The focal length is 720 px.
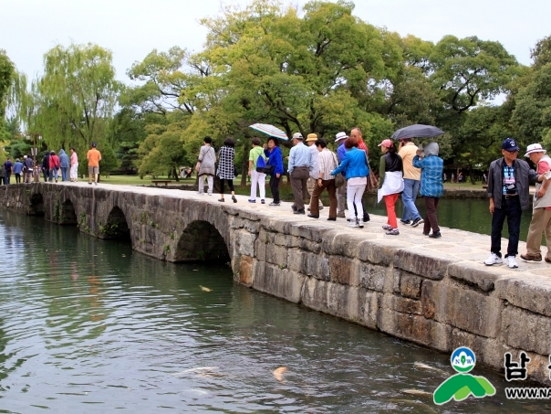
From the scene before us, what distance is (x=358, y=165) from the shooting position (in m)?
10.8

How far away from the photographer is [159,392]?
284 inches

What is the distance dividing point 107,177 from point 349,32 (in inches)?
1038

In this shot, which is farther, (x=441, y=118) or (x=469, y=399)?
(x=441, y=118)

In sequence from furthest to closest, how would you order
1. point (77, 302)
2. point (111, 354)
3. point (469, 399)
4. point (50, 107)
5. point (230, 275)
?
point (50, 107)
point (230, 275)
point (77, 302)
point (111, 354)
point (469, 399)

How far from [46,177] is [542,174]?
87.3 feet

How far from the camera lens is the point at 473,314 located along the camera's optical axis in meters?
7.41

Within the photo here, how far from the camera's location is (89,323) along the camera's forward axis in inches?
393

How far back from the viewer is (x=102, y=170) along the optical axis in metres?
53.0

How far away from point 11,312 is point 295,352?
4770mm

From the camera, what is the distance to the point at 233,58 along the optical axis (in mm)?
35838

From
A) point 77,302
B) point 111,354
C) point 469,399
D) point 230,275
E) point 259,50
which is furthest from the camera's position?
point 259,50

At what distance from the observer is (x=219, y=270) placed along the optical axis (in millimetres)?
14682

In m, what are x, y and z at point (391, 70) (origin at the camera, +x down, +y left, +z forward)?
(-7.56, -6.47, 40.08)

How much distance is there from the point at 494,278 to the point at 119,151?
6117cm

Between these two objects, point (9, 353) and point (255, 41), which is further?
point (255, 41)

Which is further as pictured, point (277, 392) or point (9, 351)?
point (9, 351)

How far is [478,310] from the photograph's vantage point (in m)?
7.33

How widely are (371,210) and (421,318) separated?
2209cm

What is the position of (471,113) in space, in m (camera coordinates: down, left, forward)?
(-6.32, -13.28, 49.04)

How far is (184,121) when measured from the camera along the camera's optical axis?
47.4 m

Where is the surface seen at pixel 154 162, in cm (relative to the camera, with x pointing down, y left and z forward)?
(-293, 794, 4697)

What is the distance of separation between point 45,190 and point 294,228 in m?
19.0
